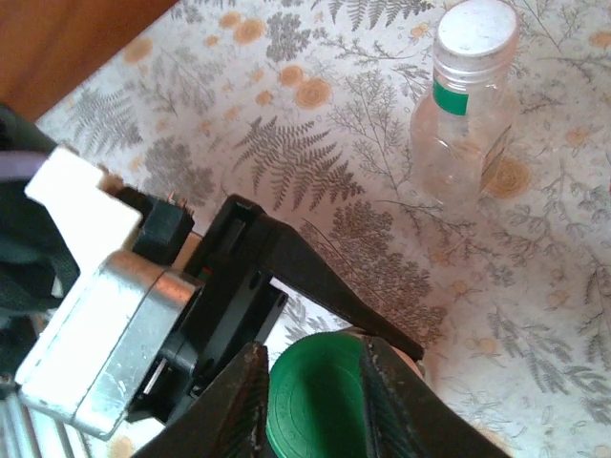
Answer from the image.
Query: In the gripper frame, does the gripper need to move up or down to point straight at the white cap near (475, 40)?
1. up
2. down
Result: 1
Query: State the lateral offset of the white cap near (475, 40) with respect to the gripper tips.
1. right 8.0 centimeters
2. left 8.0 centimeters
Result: 1
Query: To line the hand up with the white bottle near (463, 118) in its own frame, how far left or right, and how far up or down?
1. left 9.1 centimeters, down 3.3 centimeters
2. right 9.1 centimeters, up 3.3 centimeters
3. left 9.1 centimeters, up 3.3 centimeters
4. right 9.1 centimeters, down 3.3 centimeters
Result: 2
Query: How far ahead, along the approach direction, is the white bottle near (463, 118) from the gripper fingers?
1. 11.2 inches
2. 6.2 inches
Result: 2
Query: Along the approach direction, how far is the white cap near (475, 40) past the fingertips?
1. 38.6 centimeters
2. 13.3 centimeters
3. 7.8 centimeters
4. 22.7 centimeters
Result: 2
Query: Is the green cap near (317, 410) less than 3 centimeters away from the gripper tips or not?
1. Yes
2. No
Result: 1
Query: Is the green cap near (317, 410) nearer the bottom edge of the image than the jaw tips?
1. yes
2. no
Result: 1
